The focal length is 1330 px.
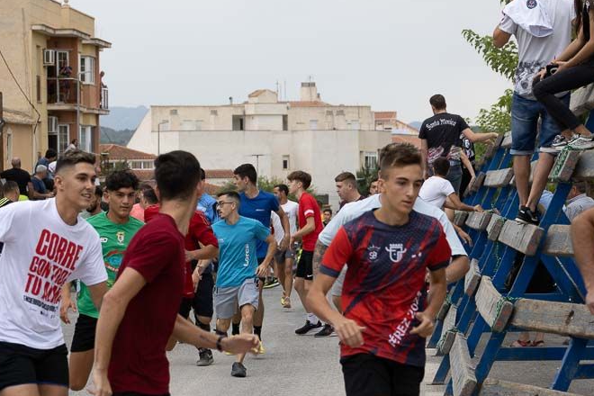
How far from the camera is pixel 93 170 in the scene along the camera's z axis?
287 inches

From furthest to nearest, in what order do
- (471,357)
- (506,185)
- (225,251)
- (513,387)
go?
(225,251)
(506,185)
(471,357)
(513,387)

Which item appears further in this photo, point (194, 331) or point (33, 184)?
point (33, 184)

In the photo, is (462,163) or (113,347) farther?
(462,163)

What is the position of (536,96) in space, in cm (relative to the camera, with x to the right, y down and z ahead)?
(165, -70, 937)

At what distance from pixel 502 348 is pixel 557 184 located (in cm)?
187

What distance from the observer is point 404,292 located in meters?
6.65

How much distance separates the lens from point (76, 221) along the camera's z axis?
24.1 ft

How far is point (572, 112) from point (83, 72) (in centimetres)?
6678

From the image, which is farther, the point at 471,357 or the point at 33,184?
the point at 33,184

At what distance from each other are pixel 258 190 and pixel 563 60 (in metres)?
8.26

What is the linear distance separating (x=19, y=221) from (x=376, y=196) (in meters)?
1.97

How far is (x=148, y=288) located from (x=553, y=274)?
171 inches

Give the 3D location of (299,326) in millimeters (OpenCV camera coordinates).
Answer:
(34, 1940, 20168)

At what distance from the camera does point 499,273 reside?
1006 centimetres

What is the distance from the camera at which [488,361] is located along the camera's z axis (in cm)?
932

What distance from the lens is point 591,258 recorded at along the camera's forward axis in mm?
6266

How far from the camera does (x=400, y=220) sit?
22.1 ft

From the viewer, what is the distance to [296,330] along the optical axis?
1918cm

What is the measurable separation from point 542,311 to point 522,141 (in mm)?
2126

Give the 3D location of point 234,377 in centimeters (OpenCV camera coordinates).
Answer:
(-65, 188, 1392)

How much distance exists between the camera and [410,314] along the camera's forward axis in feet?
21.7

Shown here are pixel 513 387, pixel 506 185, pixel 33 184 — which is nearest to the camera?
pixel 513 387
